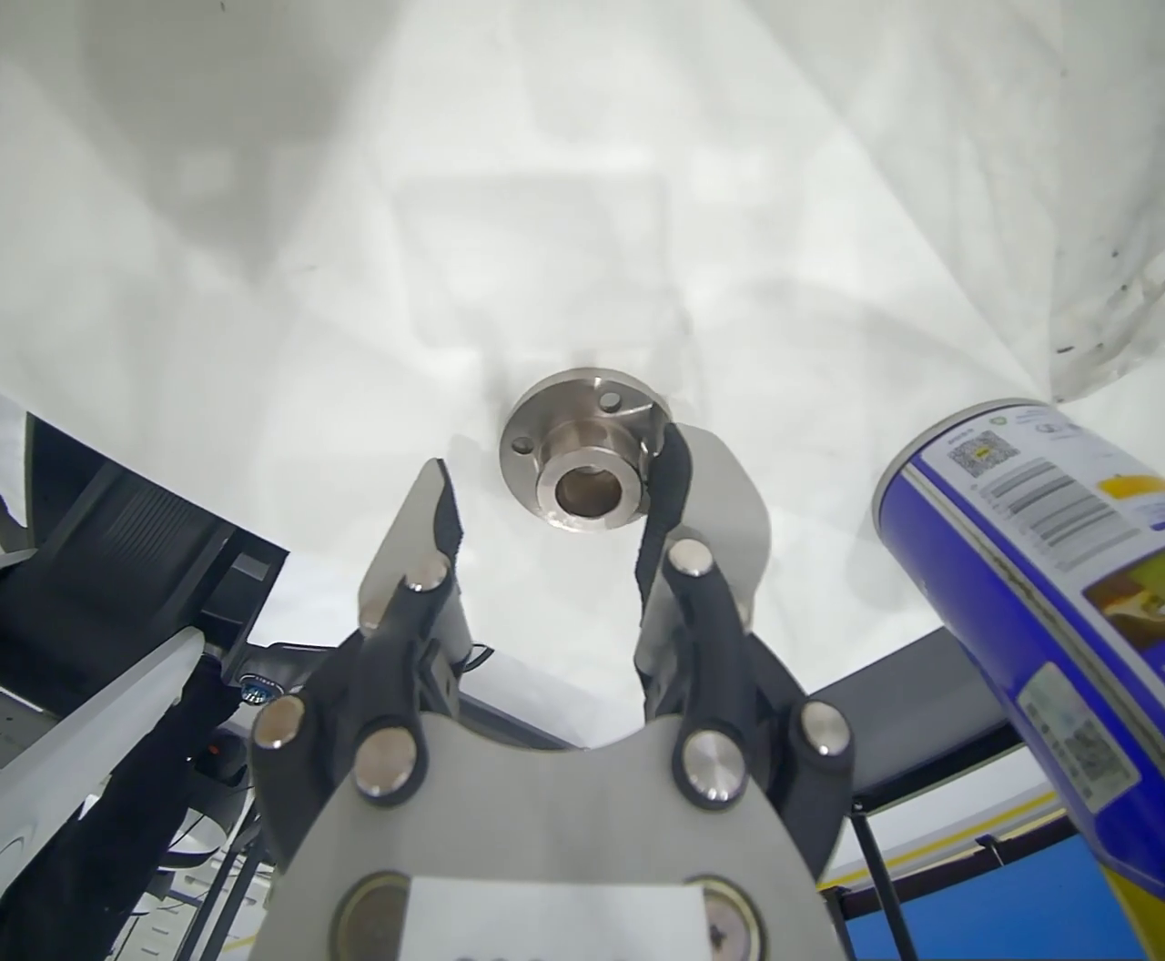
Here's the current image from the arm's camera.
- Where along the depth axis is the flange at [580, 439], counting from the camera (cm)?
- 11.6 cm
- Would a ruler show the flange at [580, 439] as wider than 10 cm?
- no
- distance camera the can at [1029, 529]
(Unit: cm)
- 9.2 cm
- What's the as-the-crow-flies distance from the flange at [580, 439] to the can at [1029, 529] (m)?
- 0.109 m
